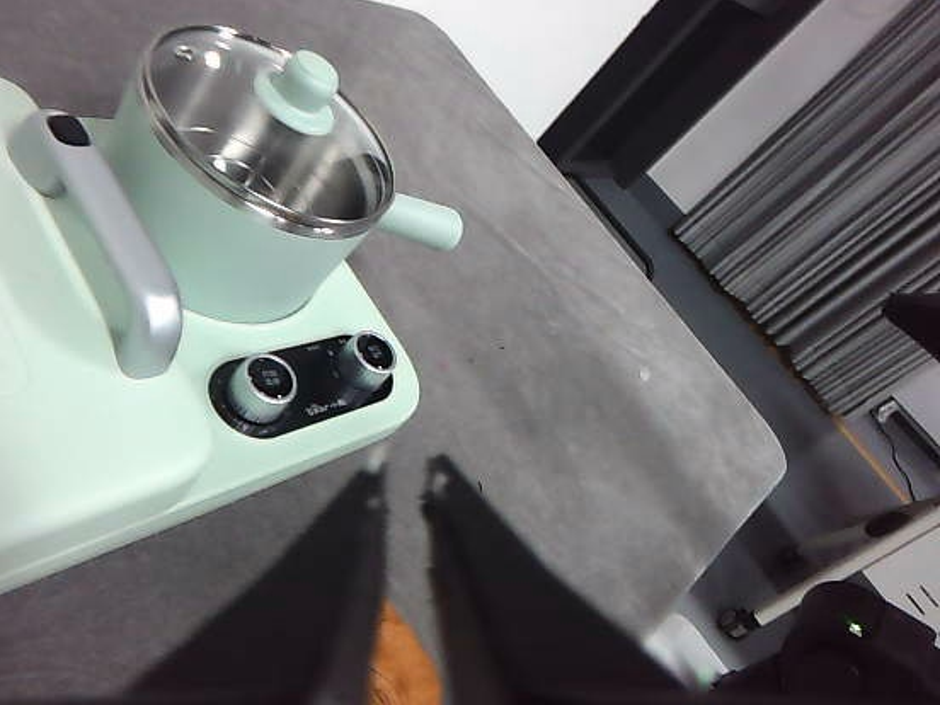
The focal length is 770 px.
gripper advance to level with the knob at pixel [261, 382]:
259 mm
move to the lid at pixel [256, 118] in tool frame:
83 mm to the left, 15 mm up, 322 mm forward
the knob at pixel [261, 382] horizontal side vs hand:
left
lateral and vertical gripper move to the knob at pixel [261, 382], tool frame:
78 mm to the left, 113 mm down
